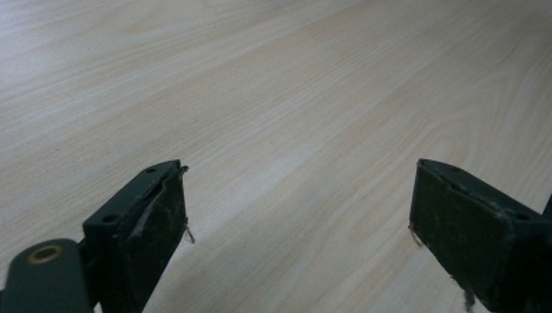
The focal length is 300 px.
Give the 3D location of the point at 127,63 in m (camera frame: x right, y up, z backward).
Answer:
(-0.085, 0.054, -0.171)

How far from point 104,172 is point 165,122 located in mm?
38

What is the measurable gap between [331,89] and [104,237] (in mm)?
163

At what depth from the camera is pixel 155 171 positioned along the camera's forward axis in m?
0.089

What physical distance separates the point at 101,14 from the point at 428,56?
0.240 m

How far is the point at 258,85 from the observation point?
18.4 centimetres

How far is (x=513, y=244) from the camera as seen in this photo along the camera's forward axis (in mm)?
60

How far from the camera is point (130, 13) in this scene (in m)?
0.193

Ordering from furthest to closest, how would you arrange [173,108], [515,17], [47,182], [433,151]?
[515,17], [433,151], [173,108], [47,182]

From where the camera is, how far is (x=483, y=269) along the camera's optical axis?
0.067 m

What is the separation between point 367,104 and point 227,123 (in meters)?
0.093

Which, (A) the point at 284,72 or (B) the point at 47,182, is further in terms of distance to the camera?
(A) the point at 284,72

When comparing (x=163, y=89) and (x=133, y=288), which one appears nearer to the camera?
(x=133, y=288)

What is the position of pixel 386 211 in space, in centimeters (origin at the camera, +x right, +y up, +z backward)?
(5.8, -2.8, -15.6)

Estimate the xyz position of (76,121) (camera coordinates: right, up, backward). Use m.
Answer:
(-0.097, 0.017, -0.145)

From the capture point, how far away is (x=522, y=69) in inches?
10.36

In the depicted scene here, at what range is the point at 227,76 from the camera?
0.182m

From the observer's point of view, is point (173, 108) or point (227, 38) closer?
point (173, 108)

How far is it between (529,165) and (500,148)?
0.021 meters

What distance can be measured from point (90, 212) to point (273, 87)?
0.384 feet

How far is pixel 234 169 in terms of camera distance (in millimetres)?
150

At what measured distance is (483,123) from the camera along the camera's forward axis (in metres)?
0.212

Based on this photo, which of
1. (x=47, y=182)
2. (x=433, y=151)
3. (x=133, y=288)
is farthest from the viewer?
(x=433, y=151)
